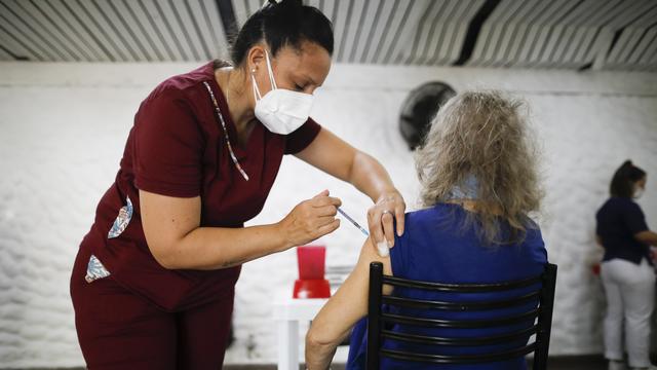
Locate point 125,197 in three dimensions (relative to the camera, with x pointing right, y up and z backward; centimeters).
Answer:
(-54, -3, -114)

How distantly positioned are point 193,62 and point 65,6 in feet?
3.15

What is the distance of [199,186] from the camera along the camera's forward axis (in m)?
1.06

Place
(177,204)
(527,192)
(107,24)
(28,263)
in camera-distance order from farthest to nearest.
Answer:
(28,263), (107,24), (527,192), (177,204)

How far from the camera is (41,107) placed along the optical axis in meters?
3.41

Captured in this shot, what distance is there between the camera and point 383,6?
2734mm

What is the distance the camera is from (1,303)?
339cm

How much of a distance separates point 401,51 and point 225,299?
104 inches

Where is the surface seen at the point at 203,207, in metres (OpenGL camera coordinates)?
(-0.33, -0.06, -1.14)

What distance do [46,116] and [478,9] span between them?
3391 millimetres

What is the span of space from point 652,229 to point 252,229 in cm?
430

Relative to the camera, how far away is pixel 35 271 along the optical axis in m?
3.41

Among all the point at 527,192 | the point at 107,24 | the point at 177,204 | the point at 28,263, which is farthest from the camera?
the point at 28,263

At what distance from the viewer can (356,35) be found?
3.08m

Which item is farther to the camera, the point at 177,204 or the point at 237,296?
the point at 237,296

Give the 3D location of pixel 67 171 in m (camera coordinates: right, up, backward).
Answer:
(-2.10, 0.11, -3.43)

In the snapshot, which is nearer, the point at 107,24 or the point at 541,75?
the point at 107,24

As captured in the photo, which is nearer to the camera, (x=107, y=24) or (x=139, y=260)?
(x=139, y=260)

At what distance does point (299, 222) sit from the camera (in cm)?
100

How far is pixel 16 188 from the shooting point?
11.2 ft

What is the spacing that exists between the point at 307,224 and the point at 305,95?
0.41 metres

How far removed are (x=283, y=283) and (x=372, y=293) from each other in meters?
2.65

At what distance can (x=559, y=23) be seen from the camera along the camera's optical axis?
321 centimetres
